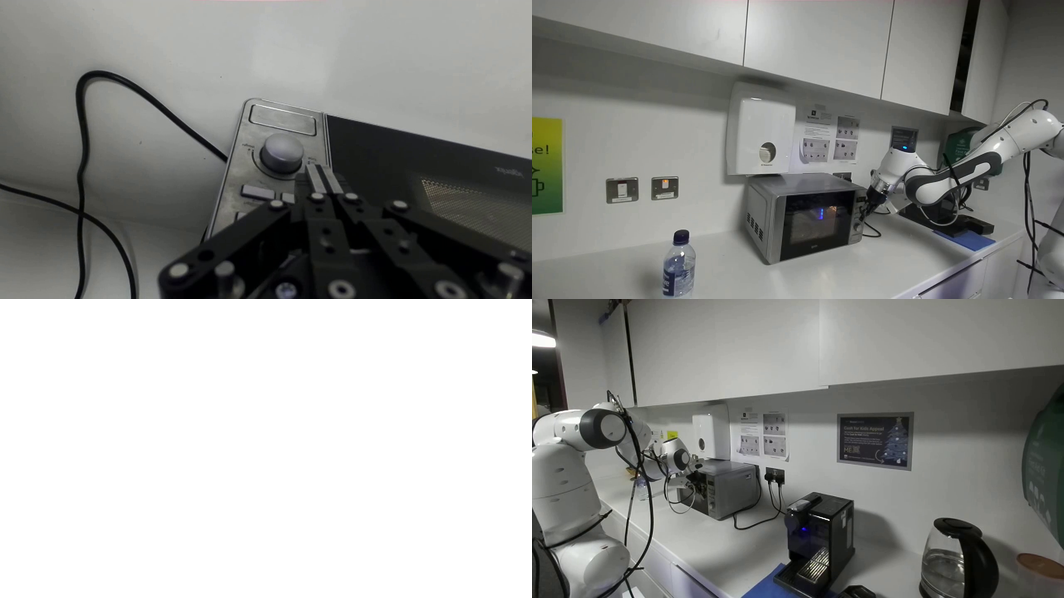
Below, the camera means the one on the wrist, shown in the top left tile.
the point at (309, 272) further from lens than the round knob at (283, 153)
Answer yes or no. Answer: No.
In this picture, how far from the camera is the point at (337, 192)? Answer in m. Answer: 0.135 meters.
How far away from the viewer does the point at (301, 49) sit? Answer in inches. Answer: 9.9 inches.
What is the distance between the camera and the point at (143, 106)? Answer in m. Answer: 0.312 meters.
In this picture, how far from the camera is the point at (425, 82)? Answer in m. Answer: 0.260 meters.
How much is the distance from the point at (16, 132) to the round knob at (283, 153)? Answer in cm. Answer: 36.2 centimeters.
